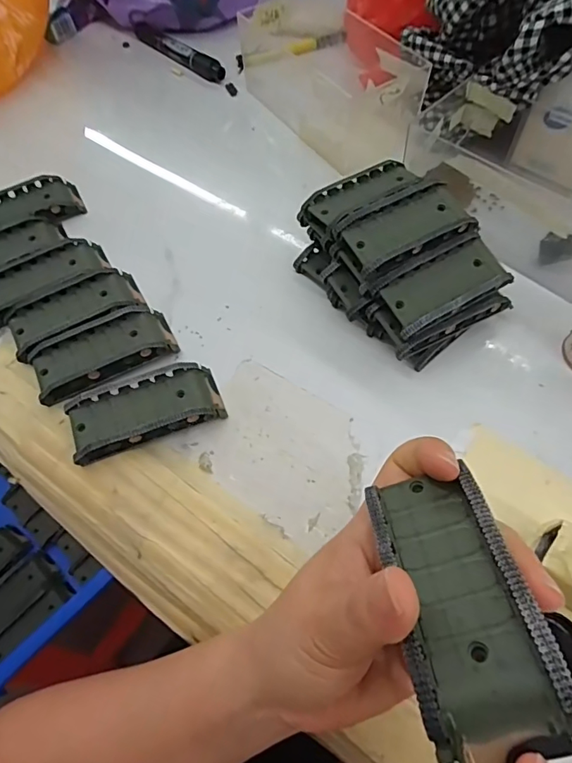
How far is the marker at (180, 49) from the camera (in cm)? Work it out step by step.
Opposite edges: (134, 29), (225, 76)
Actual size across the view ≈ 11.5 cm
Size in pixels = √((225 - 134)² + (76 - 29)²) = 102 px
Focal length ≈ 480 px
Depth = focal length · actual size / size in pixels = 480 · 11.5 / 102 = 54.1 cm
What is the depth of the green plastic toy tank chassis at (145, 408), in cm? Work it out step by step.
Opposite edges: (72, 433), (216, 384)
Actual size across the view ≈ 10.2 cm
Size in pixels = √((216 - 72)² + (433 - 384)²) = 152 px
Depth = focal length · actual size / size in pixels = 480 · 10.2 / 152 = 32.2 cm
